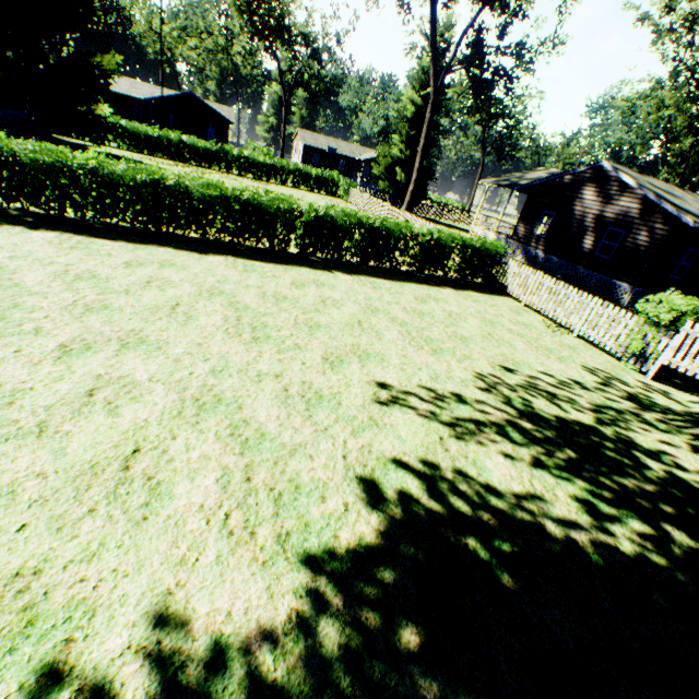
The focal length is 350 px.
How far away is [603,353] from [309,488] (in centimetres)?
1092

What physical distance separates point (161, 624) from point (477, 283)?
15.6 m

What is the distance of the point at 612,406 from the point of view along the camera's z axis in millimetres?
7637

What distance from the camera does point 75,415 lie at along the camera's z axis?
4.07 meters

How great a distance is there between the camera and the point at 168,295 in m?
7.37

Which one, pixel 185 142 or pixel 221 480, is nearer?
pixel 221 480

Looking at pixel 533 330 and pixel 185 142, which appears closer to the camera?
pixel 533 330

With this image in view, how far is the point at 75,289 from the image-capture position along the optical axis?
21.8ft

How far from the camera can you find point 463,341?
8992 mm

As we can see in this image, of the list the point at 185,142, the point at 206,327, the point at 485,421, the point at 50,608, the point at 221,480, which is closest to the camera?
the point at 50,608

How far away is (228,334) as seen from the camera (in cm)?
652

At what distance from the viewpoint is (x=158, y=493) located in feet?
11.4

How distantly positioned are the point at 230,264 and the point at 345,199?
26.5m

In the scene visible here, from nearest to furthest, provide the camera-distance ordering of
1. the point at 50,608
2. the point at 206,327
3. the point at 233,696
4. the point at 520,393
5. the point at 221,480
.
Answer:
the point at 233,696 → the point at 50,608 → the point at 221,480 → the point at 206,327 → the point at 520,393

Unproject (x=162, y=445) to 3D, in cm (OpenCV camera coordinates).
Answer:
(-214, 109, 399)

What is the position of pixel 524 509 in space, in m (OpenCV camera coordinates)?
(2.22, 2.02, 4.42)

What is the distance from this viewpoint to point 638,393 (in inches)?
340

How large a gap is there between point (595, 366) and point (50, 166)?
15.5 meters

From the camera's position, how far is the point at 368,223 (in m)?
12.4

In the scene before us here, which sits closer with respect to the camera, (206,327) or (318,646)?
(318,646)

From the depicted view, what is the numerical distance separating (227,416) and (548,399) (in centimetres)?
632

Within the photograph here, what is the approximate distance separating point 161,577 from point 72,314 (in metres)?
5.03

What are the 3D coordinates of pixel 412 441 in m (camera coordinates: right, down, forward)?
(0.91, 1.34, 5.06)
